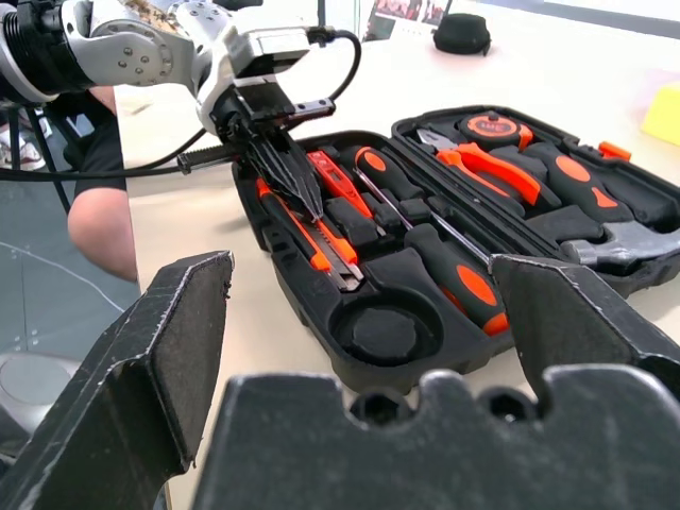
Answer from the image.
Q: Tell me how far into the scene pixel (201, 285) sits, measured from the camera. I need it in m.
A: Roughly 0.081 metres from the viewpoint.
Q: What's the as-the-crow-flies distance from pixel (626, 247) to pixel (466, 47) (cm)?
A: 55.2 centimetres or so.
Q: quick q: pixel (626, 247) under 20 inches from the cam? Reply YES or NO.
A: YES.
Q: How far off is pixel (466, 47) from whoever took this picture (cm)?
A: Maybe 69.4 centimetres.
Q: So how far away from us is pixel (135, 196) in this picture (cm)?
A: Depth: 35.1 centimetres.
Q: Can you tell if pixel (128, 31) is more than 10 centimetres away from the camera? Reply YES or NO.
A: YES.
